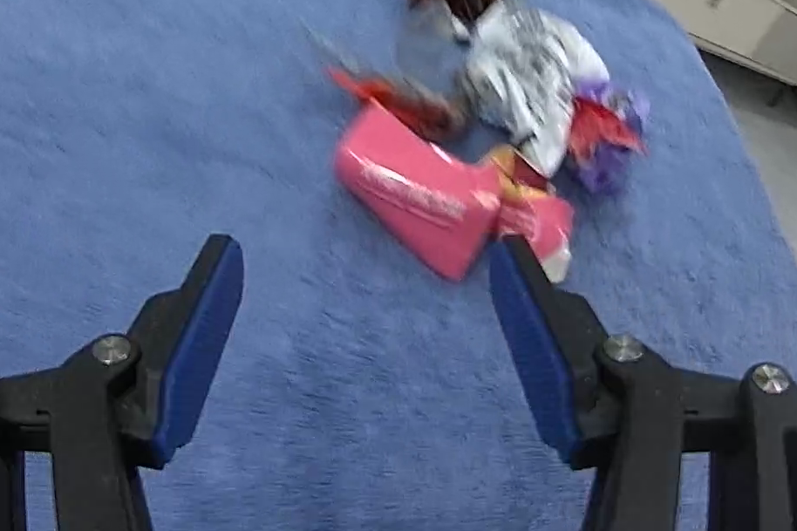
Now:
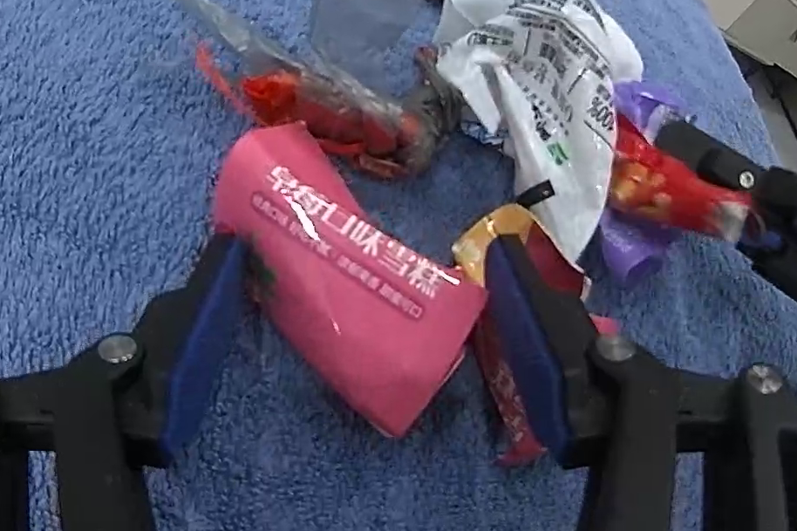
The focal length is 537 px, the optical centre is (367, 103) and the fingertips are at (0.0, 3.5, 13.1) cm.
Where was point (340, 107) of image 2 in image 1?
[413, 100]
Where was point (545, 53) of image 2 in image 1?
[533, 66]
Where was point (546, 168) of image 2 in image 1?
[532, 125]
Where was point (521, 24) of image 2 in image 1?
[520, 50]
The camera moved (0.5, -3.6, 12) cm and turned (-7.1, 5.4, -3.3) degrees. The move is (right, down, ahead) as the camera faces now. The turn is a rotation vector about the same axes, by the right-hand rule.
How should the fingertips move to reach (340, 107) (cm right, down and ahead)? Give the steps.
Same point in image 1: (413, 100)
Lens distortion: small
Corrected for the turn = (413, 100) rotated by (7.1, -5.4, 3.3) degrees = (364, 34)
Parallax in y = 34 - 107 = -73 px
Pixels from centre = 34 - 103 = -69 px
Depth = (focal length · move down - pixels from centre · move ahead) / parallax = (537 · (-3.6) - (-69) · 12) / (-73) = (-1933.2 - (-828)) / (-73) = -1105.2 / (-73) = 15.1 cm
Right of the camera = (x - centre x) · depth / focal length = (340 - 367) · 15.1 / 537 = -0.8 cm
Down from the camera = (y - centre y) · depth / focal length = (107 - 103) · 15.1 / 537 = 0.1 cm
Offset = (right, down, depth) - fingertips = (-0.8, 0.1, 15.1) - (0.0, 3.5, 13.1) = (-0.8, -3.4, 2.0) cm
Between the fingers? no
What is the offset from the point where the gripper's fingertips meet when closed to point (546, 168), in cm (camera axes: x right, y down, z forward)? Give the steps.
Same point in image 1: (532, 125)
Lens distortion: small
Corrected for the turn = (532, 125) rotated by (7.1, -5.4, 3.3) degrees = (479, 66)
Parallax in y = 66 - 168 = -102 px
Pixels from centre = 66 - 103 = -37 px
Depth = (focal length · move down - pixels from centre · move ahead) / parallax = (537 · (-3.6) - (-37) · 12) / (-102) = (-1933.2 - (-444)) / (-102) = -1489.2 / (-102) = 14.6 cm
Right of the camera ≈ 5.1 cm
Down from the camera ≈ 1.9 cm
Offset = (right, down, depth) - fingertips = (5.1, 1.9, 14.6) - (0.0, 3.5, 13.1) = (5.1, -1.6, 1.5) cm
Between the fingers? no
